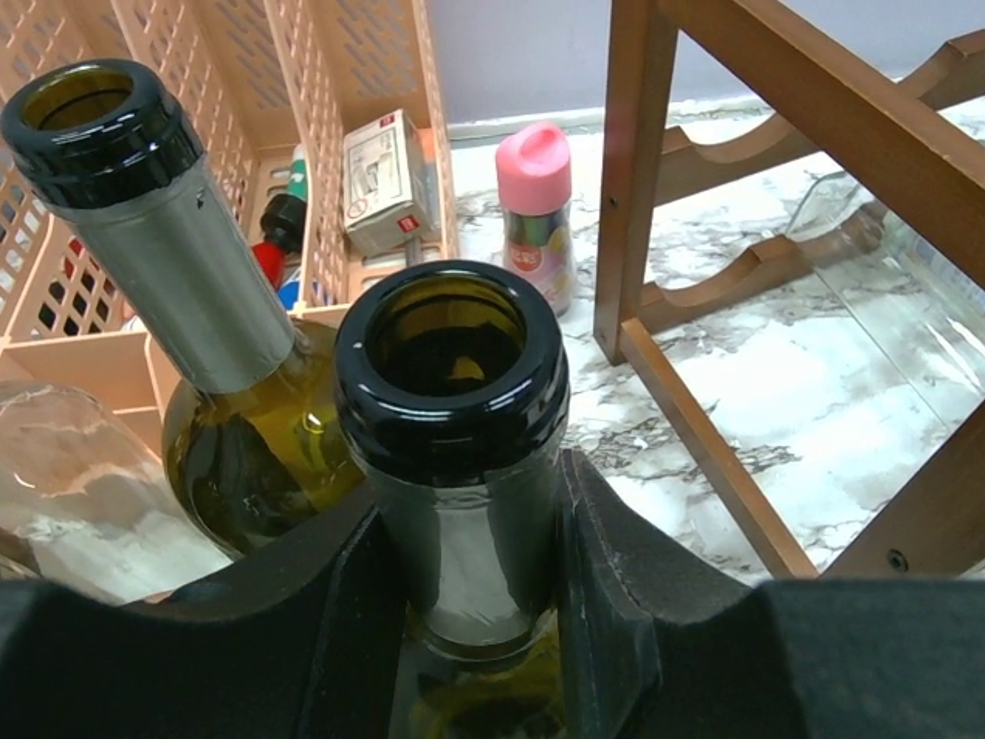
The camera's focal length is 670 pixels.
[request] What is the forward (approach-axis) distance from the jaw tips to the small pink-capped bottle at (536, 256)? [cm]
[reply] 23.8 cm.
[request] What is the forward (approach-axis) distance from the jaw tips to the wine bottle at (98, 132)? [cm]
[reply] 1.9 cm.
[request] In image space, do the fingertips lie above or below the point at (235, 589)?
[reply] Above.
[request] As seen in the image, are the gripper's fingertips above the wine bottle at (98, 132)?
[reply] No.
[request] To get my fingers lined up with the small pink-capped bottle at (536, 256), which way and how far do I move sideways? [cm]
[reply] Right by 2.1 cm.
